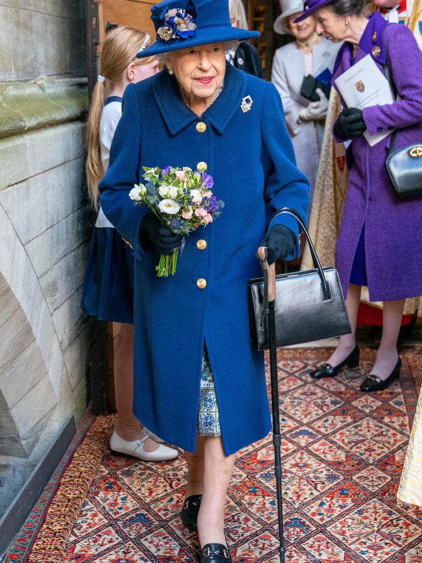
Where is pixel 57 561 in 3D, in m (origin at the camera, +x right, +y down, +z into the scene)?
(-0.51, 0.92, 2.53)

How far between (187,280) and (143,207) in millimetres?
263

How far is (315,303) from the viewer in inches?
96.0

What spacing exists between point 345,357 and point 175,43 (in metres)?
2.44

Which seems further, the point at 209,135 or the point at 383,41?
the point at 383,41

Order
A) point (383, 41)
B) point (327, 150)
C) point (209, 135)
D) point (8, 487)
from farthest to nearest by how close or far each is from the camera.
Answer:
point (327, 150) → point (383, 41) → point (8, 487) → point (209, 135)

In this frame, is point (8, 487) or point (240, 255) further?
point (8, 487)

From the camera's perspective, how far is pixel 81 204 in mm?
3521

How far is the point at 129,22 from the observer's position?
11.5 feet

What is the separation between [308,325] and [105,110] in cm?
125

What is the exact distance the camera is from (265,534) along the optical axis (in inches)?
108

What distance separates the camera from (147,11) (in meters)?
3.54

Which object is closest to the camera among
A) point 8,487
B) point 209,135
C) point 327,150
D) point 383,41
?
point 209,135

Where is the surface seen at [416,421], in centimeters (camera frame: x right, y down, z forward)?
(59, 41, 222)

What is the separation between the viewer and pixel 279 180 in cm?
240

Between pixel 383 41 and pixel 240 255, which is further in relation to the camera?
pixel 383 41

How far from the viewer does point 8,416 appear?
9.30ft

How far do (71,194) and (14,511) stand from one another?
4.48 feet

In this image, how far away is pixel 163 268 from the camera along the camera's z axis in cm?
230

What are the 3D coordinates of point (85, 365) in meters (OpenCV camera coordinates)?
(-0.60, 0.41, 3.72)

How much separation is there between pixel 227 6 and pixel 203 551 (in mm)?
1692

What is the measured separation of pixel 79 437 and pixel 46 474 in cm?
39

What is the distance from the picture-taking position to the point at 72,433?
11.1ft
